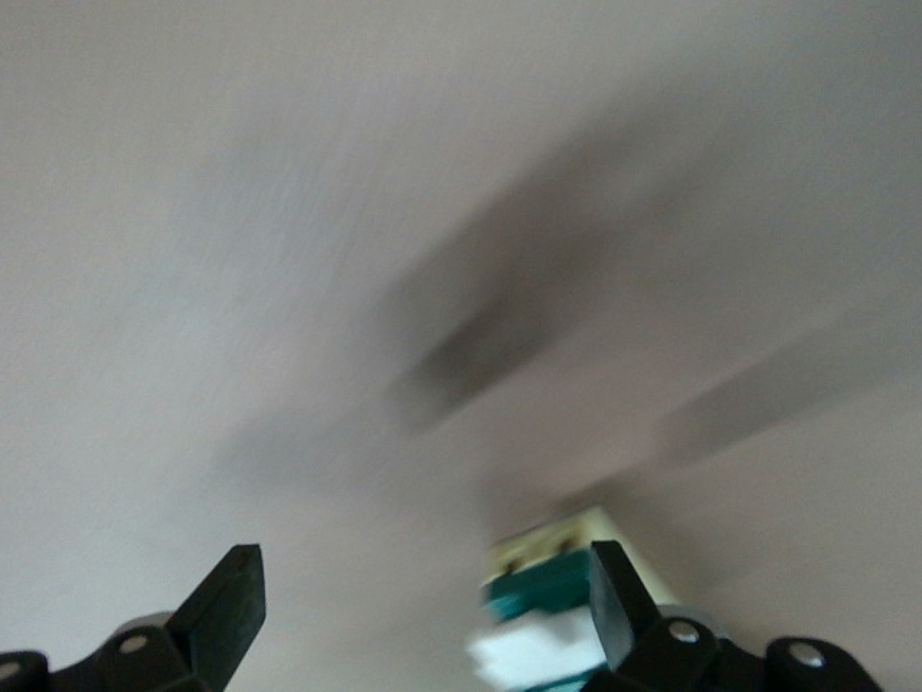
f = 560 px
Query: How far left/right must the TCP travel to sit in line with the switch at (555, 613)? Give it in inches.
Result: right 1.6 inches
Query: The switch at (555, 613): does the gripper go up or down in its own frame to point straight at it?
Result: down
